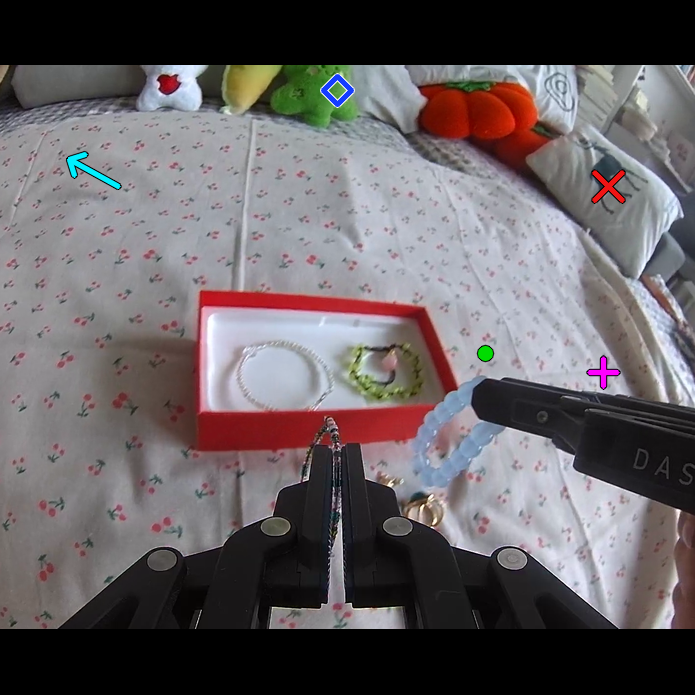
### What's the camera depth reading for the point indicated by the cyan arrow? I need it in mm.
309 millimeters

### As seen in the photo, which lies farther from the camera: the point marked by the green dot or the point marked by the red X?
The point marked by the red X

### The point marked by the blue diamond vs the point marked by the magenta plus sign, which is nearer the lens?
The point marked by the magenta plus sign

